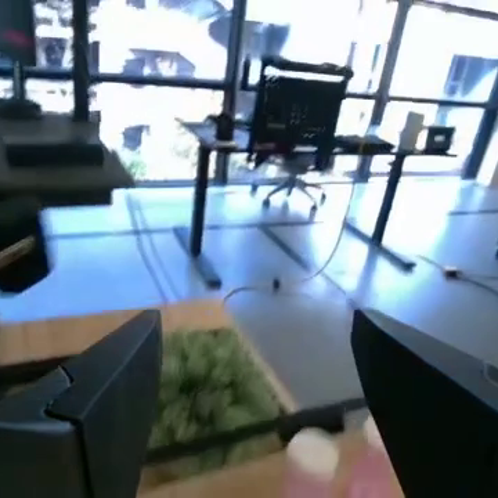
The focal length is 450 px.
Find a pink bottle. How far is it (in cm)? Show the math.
Position in the image: (313, 450)
Edge pixels: (287, 462), (337, 465)
Size in pixels = sqrt((337 - 287)^2 + (465 - 462)^2) = 50 px
Actual size: about 2.6 cm
Depth = focal length * actual size / size in pixels = 450 * 2.6 / 50 = 23.4 cm
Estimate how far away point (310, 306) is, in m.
2.33
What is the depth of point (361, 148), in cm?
244.8
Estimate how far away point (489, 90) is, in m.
4.60
